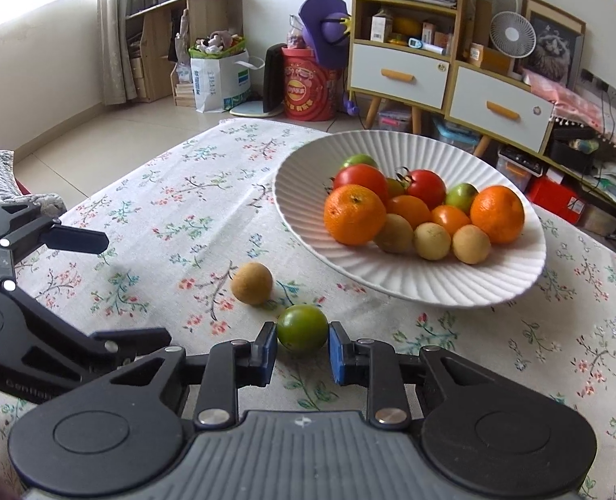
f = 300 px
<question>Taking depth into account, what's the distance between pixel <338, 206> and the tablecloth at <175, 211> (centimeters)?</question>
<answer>15.7 centimeters</answer>
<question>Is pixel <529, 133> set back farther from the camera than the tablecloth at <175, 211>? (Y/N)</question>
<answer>Y</answer>
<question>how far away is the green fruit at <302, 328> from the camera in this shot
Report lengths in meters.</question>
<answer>0.130 meters</answer>
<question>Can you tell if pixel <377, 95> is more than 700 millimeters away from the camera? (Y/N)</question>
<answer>Y</answer>
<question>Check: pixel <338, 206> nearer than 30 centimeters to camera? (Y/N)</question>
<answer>Y</answer>
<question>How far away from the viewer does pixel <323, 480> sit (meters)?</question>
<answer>0.038 meters</answer>
